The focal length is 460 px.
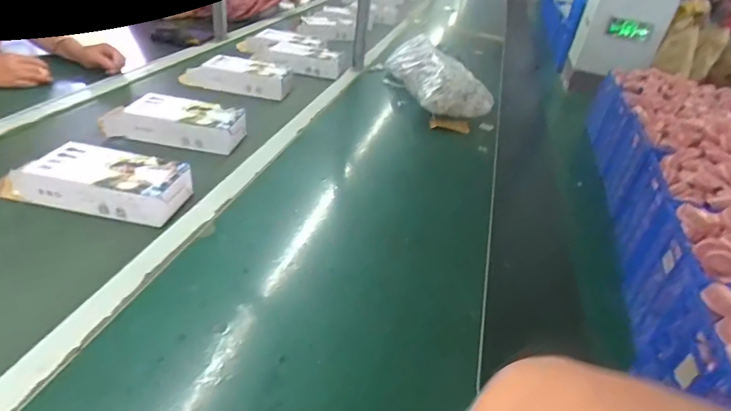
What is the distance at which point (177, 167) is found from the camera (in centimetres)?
68.2

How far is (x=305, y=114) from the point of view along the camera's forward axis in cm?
106.5

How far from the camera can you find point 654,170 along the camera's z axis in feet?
6.39

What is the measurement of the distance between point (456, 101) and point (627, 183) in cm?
154.3

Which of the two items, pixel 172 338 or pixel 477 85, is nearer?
pixel 172 338

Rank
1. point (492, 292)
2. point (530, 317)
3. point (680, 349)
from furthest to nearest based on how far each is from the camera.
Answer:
point (492, 292), point (530, 317), point (680, 349)

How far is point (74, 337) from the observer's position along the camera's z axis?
1.553 ft

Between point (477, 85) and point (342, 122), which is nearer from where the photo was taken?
point (477, 85)

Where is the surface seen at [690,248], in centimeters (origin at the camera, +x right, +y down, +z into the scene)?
(100.0, 13.2, 142.2)

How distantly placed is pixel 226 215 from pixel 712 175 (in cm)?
197.5

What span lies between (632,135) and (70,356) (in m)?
2.45

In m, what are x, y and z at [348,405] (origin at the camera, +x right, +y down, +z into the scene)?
(-0.017, 0.192, 0.443)

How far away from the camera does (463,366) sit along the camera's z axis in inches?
20.30

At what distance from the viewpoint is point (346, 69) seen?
1.35m

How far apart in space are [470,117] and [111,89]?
83.6 centimetres

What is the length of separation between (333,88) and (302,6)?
0.86 meters

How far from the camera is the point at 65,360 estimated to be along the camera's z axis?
45.4 cm

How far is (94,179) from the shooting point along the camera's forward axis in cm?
62.8

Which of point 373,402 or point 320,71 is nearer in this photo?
point 373,402

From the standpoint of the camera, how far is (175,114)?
83.8cm

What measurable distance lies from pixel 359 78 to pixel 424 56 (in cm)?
22.6

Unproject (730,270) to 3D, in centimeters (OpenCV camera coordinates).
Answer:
(107.1, 19.1, 135.5)

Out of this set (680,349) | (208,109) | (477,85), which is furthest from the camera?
(680,349)
